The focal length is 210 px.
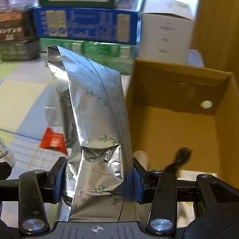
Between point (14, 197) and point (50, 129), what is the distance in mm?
362

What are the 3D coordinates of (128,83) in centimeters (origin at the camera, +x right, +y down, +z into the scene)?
(1.6, -6.1, 36.7)

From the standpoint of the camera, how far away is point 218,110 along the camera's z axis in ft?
1.511

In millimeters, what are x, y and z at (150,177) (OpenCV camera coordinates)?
(15, 28, 103)

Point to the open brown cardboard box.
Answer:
[234,112]

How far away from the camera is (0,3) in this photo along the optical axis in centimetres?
130.8

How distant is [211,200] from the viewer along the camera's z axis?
7.0 cm

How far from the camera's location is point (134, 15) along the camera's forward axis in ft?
1.487

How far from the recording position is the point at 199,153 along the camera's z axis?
1.383 ft

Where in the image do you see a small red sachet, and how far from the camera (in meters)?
(54, 141), 0.411 meters

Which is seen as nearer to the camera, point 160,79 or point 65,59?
point 65,59

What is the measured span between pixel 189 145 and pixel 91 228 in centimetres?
40.9

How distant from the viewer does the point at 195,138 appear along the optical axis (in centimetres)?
44.7

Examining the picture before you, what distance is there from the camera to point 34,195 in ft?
0.236

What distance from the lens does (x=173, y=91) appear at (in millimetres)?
453

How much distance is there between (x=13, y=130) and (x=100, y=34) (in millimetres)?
307

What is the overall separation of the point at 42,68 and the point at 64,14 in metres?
0.188

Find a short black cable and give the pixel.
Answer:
(181, 158)

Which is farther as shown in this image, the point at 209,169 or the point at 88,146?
the point at 209,169

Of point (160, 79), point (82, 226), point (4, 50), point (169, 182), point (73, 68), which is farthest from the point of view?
point (4, 50)
